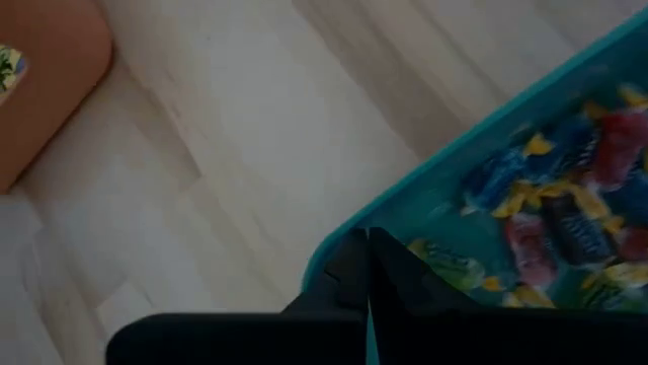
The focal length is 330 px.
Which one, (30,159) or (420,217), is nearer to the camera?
(420,217)

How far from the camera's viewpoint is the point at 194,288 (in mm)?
214

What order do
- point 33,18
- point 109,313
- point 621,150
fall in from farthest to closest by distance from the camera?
point 109,313 → point 33,18 → point 621,150

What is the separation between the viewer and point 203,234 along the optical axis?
0.212 m

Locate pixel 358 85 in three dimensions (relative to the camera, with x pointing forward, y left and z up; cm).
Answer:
(18.3, -1.8, 5.5)

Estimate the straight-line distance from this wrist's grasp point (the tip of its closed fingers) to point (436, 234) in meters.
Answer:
0.079

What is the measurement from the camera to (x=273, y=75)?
7.77 inches

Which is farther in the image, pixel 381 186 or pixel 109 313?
pixel 109 313

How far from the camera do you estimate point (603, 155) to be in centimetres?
15.0

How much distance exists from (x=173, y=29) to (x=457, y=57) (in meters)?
0.181

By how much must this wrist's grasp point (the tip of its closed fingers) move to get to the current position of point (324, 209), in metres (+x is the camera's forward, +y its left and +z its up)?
(0.080, 0.012, 0.004)

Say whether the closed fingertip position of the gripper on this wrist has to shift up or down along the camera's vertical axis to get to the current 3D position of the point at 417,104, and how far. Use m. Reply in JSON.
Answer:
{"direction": "up", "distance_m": 0.061}

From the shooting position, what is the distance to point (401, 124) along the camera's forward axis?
17.7cm

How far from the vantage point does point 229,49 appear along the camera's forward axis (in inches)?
8.10

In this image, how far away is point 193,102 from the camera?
21.3 cm

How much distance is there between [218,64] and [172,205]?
0.318 ft

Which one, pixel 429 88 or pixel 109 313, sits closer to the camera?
pixel 429 88

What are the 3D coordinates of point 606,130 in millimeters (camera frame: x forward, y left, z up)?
(150, -129, 25)

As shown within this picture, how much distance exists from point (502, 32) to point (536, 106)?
0.041 m

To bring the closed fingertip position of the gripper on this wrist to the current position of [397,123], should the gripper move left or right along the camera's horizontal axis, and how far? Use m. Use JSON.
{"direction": "right", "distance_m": 0.027}

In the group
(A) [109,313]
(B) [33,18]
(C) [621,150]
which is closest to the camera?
(C) [621,150]

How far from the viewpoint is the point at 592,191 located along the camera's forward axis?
0.497 ft

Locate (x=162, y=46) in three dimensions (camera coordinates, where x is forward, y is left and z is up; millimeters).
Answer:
(220, 111, 93)

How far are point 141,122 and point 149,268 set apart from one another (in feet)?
0.330

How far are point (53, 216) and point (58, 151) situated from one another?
0.050 metres

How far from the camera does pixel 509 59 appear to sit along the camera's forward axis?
0.162m

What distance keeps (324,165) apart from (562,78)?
0.124 metres
